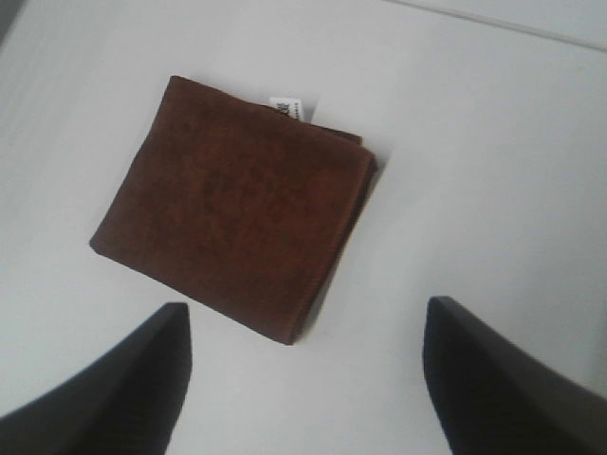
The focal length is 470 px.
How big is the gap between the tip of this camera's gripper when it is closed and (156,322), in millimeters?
37

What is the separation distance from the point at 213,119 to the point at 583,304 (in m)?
0.264

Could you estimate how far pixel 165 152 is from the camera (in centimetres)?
34.2

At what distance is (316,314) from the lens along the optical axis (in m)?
0.311

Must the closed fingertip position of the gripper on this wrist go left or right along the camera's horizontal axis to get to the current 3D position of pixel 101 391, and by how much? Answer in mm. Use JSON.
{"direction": "left", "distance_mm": 33}

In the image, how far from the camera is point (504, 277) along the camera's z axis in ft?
0.967

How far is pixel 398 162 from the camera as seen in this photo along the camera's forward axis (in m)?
0.324

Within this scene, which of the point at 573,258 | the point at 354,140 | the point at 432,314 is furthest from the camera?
the point at 354,140

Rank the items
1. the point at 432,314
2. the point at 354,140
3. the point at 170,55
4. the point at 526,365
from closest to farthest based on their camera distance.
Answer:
1. the point at 526,365
2. the point at 432,314
3. the point at 354,140
4. the point at 170,55

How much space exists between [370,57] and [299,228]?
0.454ft

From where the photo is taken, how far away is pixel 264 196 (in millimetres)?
320

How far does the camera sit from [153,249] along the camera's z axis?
327 millimetres

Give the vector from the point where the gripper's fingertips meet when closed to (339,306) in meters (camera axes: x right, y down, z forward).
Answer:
(0.023, 0.031, 0.189)

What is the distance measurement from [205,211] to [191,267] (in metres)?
0.039

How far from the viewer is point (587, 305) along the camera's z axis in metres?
0.283

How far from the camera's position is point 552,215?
0.298 metres

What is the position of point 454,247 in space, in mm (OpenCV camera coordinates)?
(96, 23, 304)

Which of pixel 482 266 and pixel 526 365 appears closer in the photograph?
pixel 526 365

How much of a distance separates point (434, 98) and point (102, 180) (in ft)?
0.825

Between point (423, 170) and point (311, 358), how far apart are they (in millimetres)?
145

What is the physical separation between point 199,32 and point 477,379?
1.157ft

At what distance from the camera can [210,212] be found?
32.5 centimetres

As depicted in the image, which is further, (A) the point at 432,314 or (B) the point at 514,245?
(B) the point at 514,245

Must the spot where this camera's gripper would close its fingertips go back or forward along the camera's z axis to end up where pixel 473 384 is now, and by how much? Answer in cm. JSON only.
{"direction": "back", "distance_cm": 2.8}

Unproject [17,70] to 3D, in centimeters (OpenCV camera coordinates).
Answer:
(-24.2, -11.9, 40.5)

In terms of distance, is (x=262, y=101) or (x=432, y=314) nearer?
(x=432, y=314)

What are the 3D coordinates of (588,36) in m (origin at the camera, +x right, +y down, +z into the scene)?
(0.191, -0.117, 0.321)
